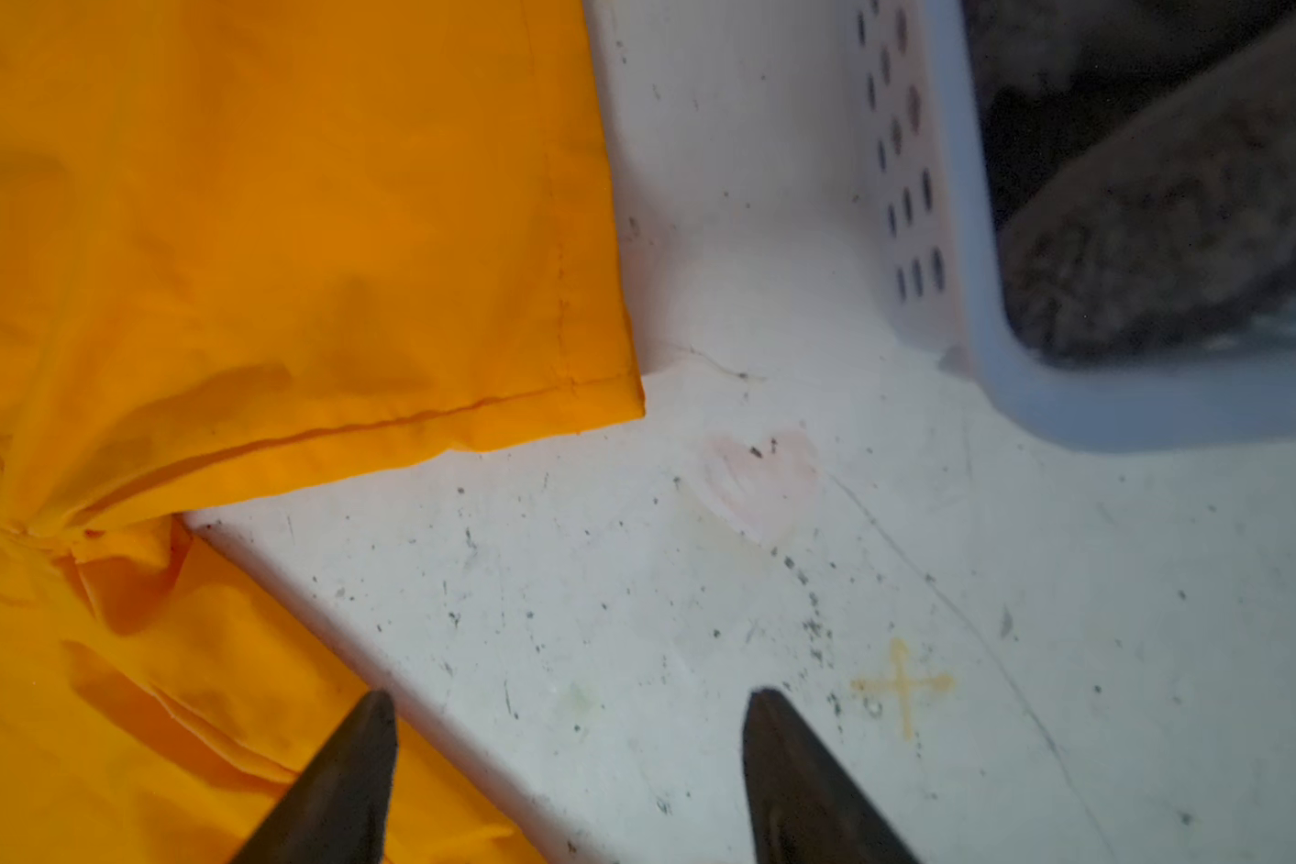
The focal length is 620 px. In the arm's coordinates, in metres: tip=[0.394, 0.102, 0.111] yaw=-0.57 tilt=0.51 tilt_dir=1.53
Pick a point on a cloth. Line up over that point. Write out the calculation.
Cloth: at (160, 227)
Where the gripper would land: (651, 535)
Offset right in the picture ~ -0.161 m
Offset up in the picture ~ 0.093 m
Picture right, in the arm's axes = (cos(yaw), sin(yaw)) = (cos(-0.57), sin(-0.57)) = (0.842, -0.540)
Picture up, in the arm's axes = (-sin(yaw), cos(yaw)) = (0.540, 0.842)
Move = offset right * picture right + offset up * picture up = -0.161 * (0.842, -0.540) + 0.093 * (0.540, 0.842) = (-0.085, 0.165) m
Target = tip + move = (0.394, 0.102) + (-0.085, 0.165) = (0.309, 0.267) m
Distance to move = sqrt((-0.085)**2 + 0.165**2) = 0.186 m
Already lined up (within 0.02 m)? 0.186 >= 0.02, so no
